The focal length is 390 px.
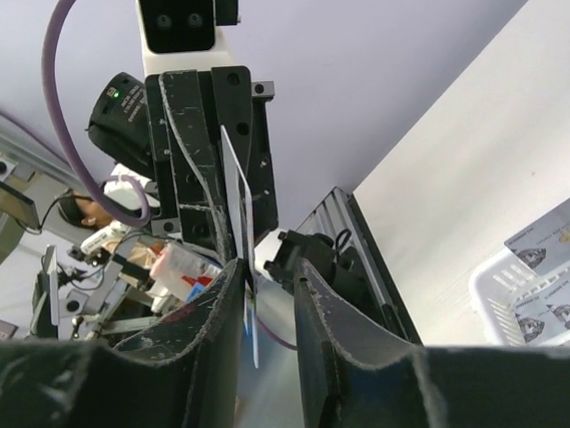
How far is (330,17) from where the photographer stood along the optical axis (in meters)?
0.68

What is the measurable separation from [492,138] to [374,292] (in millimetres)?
267

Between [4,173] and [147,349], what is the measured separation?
828mm

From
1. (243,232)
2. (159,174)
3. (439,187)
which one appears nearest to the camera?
(243,232)

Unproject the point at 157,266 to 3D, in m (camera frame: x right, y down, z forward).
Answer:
(-0.348, 0.142, 1.067)

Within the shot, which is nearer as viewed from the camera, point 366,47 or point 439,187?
point 439,187

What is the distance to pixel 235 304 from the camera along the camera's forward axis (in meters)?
0.11

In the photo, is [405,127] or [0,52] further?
[405,127]

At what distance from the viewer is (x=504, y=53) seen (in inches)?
24.04

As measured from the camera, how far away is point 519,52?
58.1cm

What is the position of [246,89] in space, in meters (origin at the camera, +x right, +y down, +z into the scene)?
(-0.021, -0.070, 0.220)

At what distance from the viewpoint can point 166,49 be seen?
0.24 m

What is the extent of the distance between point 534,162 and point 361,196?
1.078 ft

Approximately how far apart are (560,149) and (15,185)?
0.88m

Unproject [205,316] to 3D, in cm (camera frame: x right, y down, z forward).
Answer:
(-1.8, 2.3, 8.9)

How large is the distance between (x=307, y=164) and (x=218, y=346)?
30.31 inches

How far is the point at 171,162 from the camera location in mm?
225

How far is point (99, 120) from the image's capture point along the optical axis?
290 mm

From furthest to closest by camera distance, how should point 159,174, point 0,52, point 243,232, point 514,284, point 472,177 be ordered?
point 0,52 > point 472,177 > point 514,284 > point 159,174 > point 243,232

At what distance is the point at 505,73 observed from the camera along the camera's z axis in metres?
0.58

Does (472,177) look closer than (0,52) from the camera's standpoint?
Yes

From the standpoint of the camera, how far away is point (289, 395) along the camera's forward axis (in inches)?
24.06
